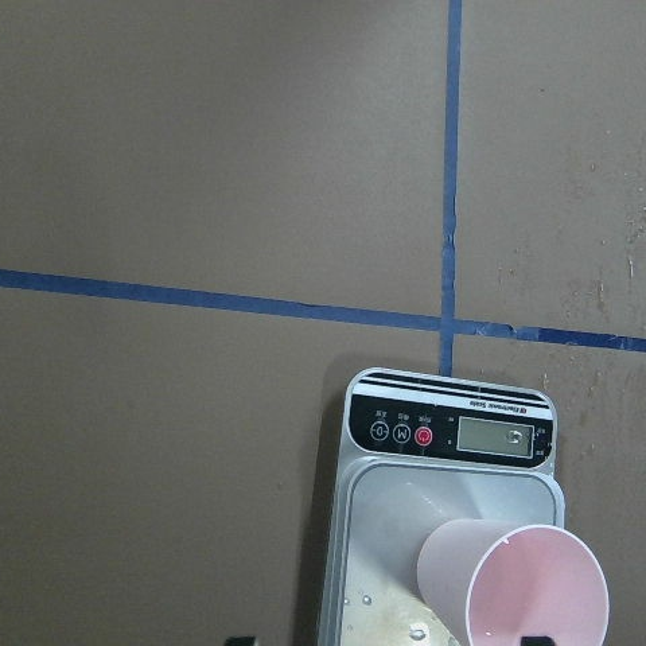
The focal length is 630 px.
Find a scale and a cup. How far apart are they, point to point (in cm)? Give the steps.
Scale: at (435, 450), depth ≈ 39.5 cm
Cup: at (501, 584), depth ≈ 35.6 cm
Offset in the image plane ≈ 7.6 cm
Depth offset = 39.5 - 35.6 = 3.9 cm
Straight-line distance = sqrt(offset in the image plane^2 + depth offset^2) = sqrt(7.6^2 + 3.9^2) = 8.5 cm
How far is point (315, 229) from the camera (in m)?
0.41
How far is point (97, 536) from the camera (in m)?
0.35
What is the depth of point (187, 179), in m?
0.39
